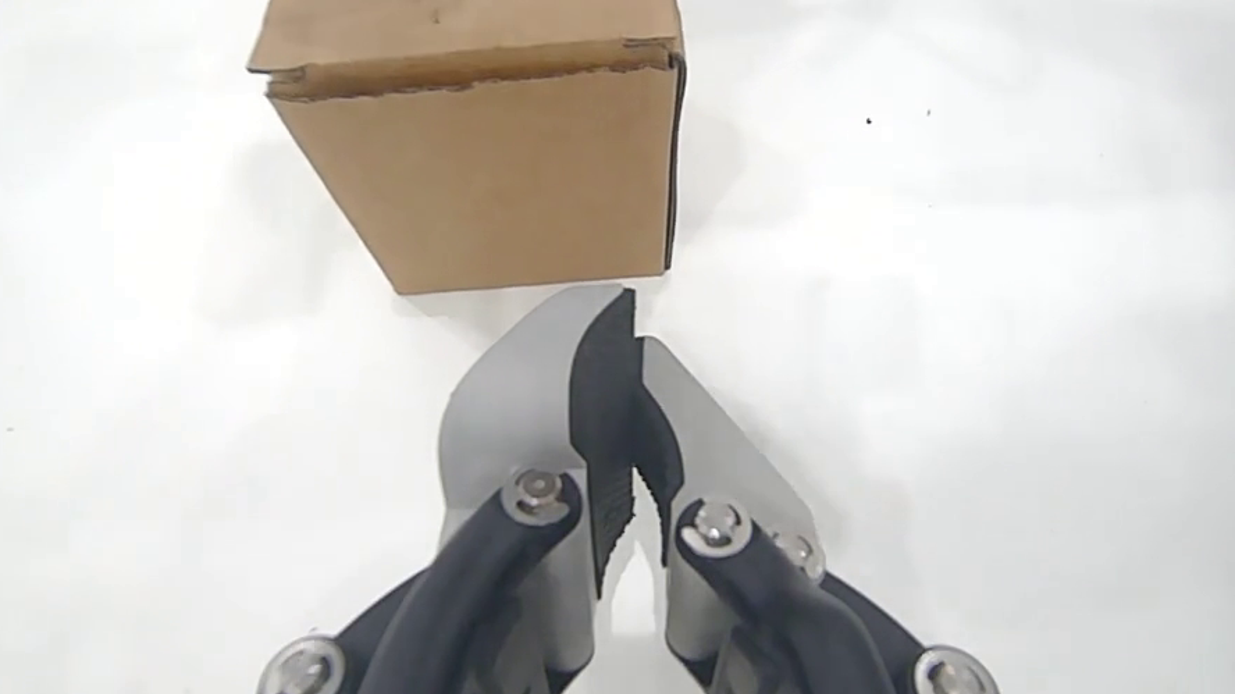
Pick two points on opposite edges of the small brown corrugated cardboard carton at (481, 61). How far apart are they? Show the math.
Physical span ≈ 7.9 cm
Edge pixels: (268, 78), (682, 47)
Span in the image = √((682 − 268)² + (78 − 47)²) = 415 px
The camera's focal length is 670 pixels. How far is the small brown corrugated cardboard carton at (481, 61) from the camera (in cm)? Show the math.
Distance from the camera = focal length × physical span ÷ span in the image = 670 × 7.9 ÷ 415 = 12.8 cm
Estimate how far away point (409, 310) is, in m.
0.197
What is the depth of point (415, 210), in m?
0.161
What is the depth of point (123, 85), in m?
0.240
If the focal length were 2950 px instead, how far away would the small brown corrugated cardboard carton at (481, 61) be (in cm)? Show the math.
Distance from the camera = focal length × physical span ÷ span in the image = 2950 × 7.9 ÷ 415 = 56.2 cm
